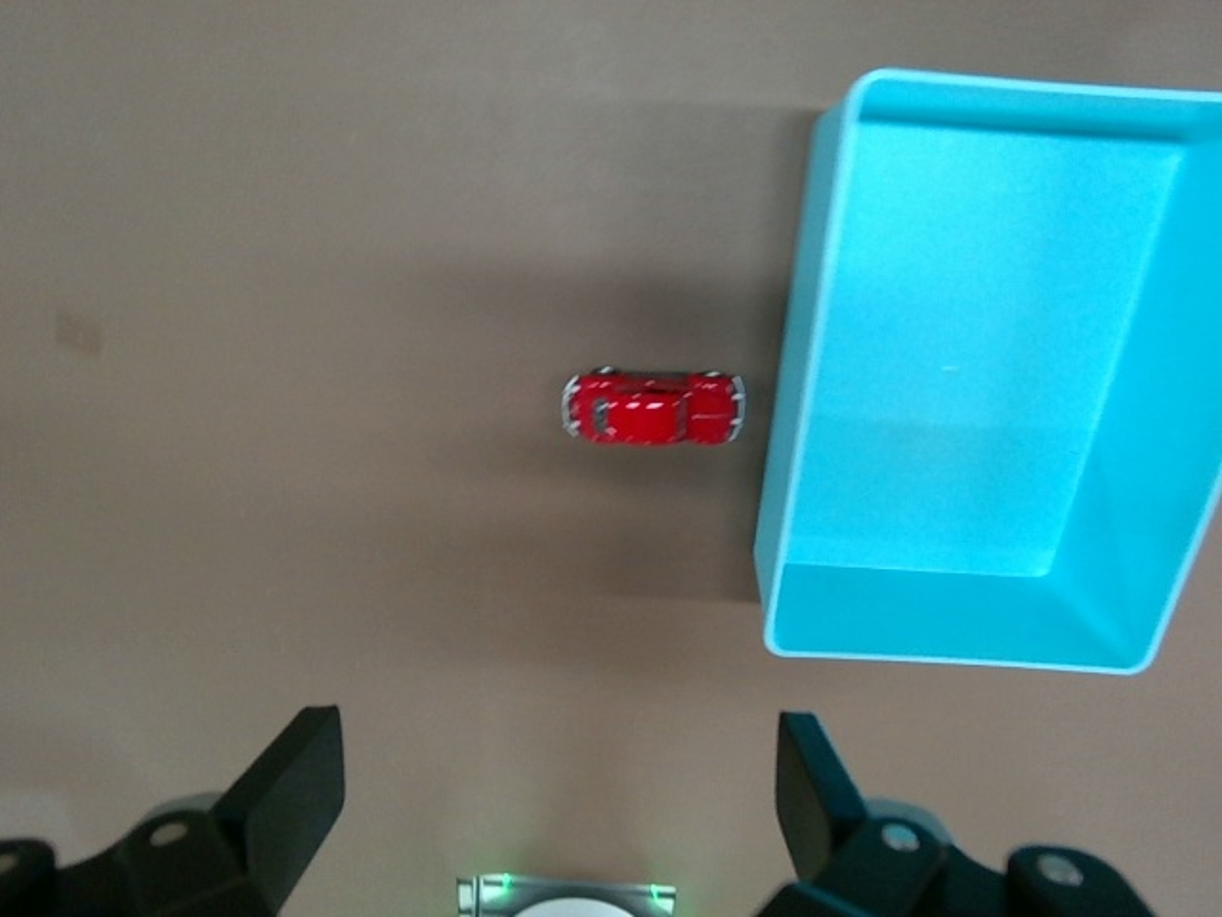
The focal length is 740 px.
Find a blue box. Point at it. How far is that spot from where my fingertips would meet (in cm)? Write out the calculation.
Where the fingertips would meet: at (567, 730), depth ≈ 16.4 cm
Blue box: at (995, 449), depth ≈ 50.7 cm
Ahead = object depth − fingertip depth = 50.7 − 16.4 = 34.3 cm
Right of the fingertips ≈ 27.3 cm
Down from the fingertips ≈ -6.8 cm
Total distance = √(ahead² + right² + down²) = √(34.3² + 27.3² + (-6.8)²) = 44.4 cm
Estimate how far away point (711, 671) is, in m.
0.572
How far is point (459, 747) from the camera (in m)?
0.599
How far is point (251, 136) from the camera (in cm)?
43.9
